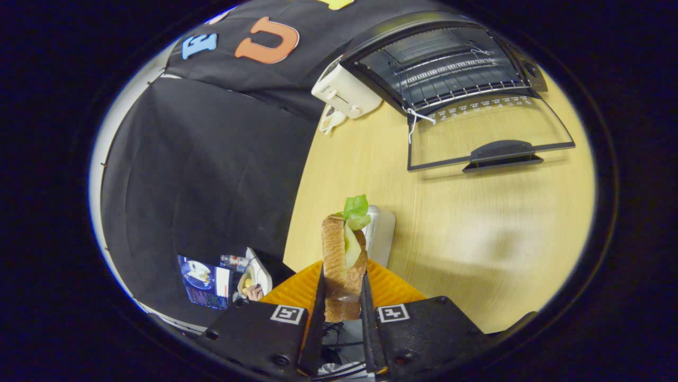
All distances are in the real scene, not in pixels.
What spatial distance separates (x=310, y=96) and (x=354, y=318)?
2.873 ft

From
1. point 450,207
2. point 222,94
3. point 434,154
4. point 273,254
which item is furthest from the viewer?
point 273,254

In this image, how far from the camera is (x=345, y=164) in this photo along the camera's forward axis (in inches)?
15.94

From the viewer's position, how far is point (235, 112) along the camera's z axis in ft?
2.076

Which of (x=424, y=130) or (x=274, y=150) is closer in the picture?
(x=424, y=130)

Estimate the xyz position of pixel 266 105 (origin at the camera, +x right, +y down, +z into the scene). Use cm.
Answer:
(-39.1, -53.6, 70.0)

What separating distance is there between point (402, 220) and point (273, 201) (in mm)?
760

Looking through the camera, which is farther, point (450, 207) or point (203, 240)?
point (203, 240)

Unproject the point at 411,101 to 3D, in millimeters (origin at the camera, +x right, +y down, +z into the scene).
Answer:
(127, -203, 255)

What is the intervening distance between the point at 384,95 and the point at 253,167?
0.745m

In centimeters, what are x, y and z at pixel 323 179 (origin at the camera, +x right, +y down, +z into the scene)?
(-5.3, -5.9, 46.4)

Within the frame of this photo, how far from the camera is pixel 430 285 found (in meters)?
0.181

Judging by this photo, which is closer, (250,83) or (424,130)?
(424,130)

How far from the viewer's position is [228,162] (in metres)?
0.693

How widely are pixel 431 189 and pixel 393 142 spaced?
13.7 centimetres

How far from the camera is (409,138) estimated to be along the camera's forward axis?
0.890ft

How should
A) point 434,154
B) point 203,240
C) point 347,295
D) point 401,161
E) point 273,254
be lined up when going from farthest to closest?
point 273,254 → point 203,240 → point 401,161 → point 434,154 → point 347,295

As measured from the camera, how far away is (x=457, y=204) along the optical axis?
194 mm

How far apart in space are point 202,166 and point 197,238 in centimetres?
44.7

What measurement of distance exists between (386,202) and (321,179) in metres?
0.235

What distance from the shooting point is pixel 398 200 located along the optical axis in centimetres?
27.2

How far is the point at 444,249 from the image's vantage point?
0.189m

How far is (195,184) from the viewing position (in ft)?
2.068
